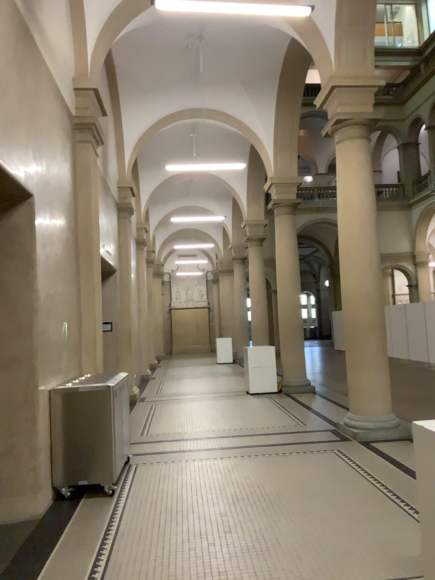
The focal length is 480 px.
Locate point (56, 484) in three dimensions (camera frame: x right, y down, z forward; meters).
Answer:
(-1.45, 1.77, 4.33)

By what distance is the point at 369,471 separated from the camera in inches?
182

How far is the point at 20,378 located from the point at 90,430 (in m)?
0.83

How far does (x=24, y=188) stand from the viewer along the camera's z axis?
4023mm

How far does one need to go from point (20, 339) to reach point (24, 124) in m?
1.78

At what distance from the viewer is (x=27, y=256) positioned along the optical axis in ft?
13.6

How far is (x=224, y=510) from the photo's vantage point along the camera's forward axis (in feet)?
12.7

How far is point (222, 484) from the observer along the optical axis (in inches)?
174

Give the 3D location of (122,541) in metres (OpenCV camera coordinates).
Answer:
(-0.69, 1.81, 3.44)

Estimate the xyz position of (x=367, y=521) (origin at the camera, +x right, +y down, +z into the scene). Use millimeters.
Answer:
(1092, 1710, 3541)

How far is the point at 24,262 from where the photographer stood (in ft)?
13.5

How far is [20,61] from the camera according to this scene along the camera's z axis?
386cm

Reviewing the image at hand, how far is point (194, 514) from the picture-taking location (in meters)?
3.82

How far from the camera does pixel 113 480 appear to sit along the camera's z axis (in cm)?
454

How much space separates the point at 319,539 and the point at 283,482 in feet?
3.67
